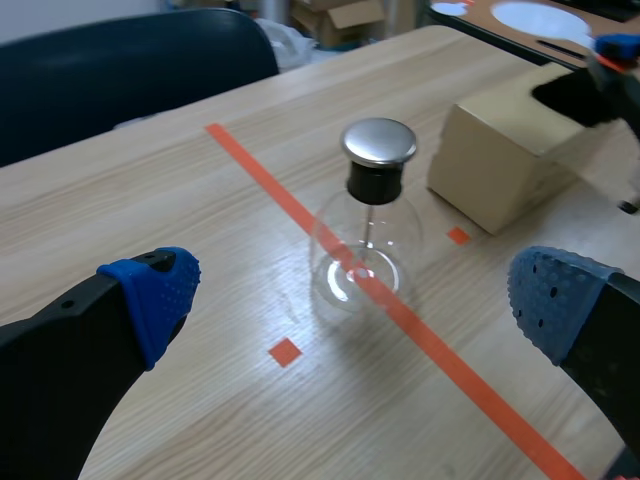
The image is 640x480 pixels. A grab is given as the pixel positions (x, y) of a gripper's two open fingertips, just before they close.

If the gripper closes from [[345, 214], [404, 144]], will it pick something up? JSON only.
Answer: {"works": true}

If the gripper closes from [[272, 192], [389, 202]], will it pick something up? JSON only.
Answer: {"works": false, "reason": "finger_hits_object"}

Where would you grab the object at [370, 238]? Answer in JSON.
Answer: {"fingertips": [[313, 168], [430, 196]]}

